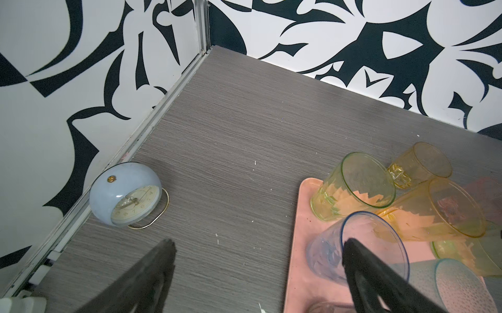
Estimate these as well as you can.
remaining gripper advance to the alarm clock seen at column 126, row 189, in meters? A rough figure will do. 0.13
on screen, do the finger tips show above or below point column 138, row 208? below
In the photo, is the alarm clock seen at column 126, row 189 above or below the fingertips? above
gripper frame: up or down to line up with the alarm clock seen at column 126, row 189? down
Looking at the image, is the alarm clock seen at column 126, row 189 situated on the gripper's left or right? left
